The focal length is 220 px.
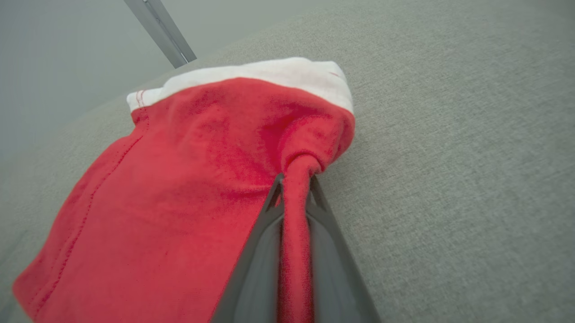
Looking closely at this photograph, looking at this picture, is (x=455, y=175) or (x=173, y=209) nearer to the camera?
(x=455, y=175)

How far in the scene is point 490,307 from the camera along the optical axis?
8.6cm

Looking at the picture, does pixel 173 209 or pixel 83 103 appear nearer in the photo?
pixel 173 209

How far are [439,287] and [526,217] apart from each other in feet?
0.179

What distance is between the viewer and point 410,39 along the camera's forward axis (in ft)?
0.660

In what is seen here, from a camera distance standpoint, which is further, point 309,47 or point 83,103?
point 83,103

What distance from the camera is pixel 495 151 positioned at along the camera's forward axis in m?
0.120

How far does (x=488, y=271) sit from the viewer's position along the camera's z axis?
0.093m

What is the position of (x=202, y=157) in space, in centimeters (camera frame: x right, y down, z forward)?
(-5.5, -0.2, 14.5)

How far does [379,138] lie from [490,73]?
3.79 inches

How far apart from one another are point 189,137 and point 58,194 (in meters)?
0.167

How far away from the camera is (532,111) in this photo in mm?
126

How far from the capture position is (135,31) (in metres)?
0.523

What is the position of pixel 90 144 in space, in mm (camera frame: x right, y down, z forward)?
(-225, -19, 247)

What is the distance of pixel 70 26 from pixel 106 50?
0.268ft

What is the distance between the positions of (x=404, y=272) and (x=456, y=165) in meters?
0.066

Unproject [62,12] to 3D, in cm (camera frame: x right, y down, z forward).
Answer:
(-50.6, -33.6, 46.5)

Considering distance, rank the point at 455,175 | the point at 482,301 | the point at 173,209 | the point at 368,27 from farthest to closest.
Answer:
the point at 368,27, the point at 173,209, the point at 455,175, the point at 482,301

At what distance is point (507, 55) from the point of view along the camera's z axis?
0.156 meters

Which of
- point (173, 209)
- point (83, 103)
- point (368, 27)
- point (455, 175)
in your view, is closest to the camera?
point (455, 175)

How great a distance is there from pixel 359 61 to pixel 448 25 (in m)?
0.091

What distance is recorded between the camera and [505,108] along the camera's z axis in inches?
5.22

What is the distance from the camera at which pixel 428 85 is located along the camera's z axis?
0.160m
